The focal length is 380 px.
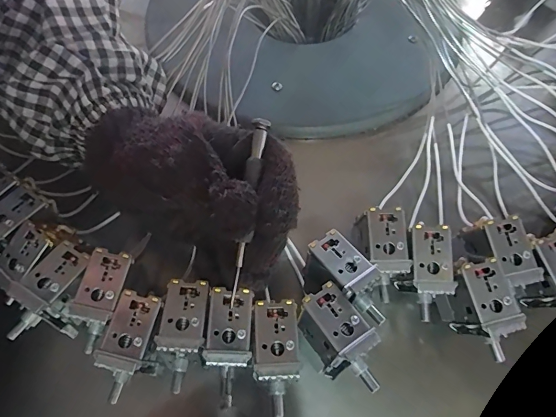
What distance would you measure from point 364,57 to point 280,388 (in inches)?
11.91

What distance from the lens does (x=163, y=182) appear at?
0.632 feet

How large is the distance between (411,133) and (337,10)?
5.93 inches

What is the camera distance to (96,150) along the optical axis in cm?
21.8

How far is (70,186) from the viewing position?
0.282 m

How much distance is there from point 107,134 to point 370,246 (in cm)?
16.2

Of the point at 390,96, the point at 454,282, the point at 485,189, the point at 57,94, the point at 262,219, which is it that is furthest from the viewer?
the point at 390,96

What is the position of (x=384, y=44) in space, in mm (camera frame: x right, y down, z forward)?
(104, -161, 370)

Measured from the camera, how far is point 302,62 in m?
0.355

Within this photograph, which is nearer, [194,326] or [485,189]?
[194,326]

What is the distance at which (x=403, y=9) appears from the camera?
14.52 inches

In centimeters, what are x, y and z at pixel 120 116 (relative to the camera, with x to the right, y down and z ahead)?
(-9.1, -5.3, 21.8)

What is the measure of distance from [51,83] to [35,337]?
7.07 inches

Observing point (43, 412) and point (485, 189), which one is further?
point (485, 189)

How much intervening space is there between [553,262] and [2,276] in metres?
0.307

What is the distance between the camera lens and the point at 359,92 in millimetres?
342

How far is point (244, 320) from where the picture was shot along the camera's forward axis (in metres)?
0.194

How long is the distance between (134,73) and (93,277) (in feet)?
0.420

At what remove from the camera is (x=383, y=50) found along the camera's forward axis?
0.366m

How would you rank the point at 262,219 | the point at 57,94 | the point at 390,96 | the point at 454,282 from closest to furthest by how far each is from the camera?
the point at 262,219 < the point at 454,282 < the point at 57,94 < the point at 390,96

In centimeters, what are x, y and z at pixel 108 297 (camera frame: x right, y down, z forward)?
(-8.9, 4.7, 20.0)

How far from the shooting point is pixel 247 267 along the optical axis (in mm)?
198

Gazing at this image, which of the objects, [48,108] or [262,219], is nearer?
[262,219]
